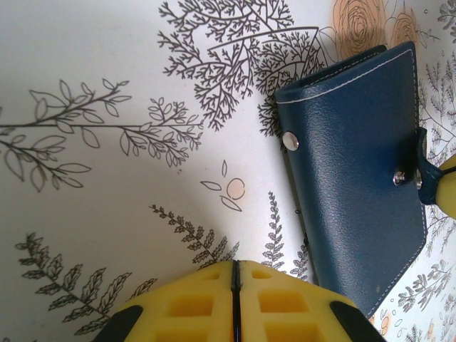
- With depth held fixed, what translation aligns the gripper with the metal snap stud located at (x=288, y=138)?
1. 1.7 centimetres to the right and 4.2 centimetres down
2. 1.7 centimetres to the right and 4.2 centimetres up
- 2
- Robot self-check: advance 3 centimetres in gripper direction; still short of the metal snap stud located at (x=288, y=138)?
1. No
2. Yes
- 1
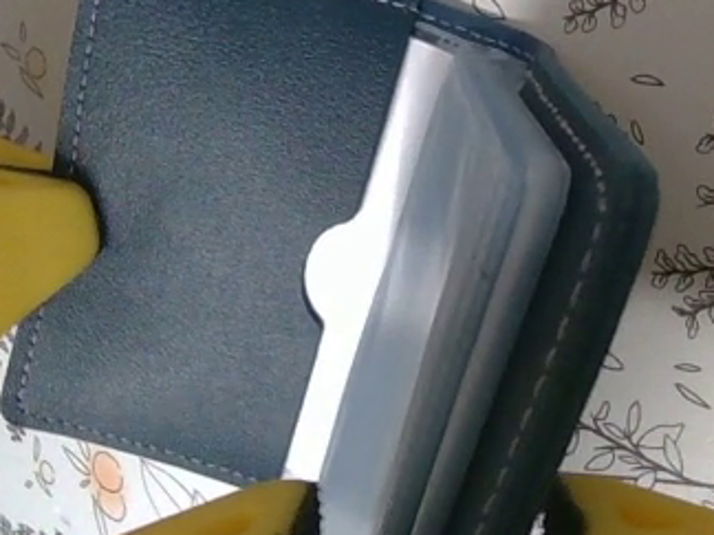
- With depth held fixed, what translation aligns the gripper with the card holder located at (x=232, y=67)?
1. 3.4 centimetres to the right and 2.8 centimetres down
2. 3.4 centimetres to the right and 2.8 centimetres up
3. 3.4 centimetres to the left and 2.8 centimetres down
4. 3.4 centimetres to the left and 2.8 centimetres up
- 4
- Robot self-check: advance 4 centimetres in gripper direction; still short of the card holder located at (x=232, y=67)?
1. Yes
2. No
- 1
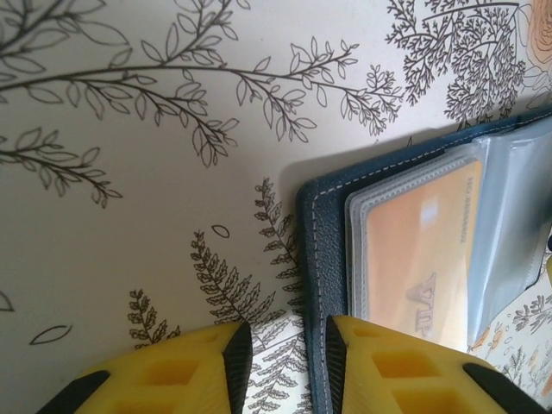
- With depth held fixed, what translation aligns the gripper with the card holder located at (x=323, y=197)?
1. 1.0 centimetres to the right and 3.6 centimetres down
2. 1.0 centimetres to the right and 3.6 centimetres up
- 2
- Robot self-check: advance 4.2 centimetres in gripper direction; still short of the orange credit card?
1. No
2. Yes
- 1
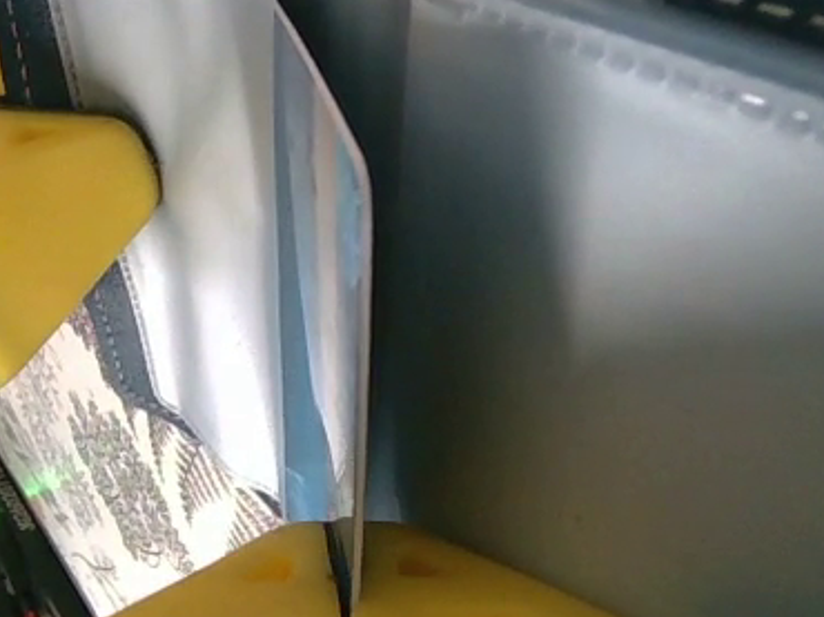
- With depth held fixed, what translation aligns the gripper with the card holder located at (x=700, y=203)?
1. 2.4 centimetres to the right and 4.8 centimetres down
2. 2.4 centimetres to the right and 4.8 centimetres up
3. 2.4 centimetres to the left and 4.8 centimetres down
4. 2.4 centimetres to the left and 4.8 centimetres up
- 2
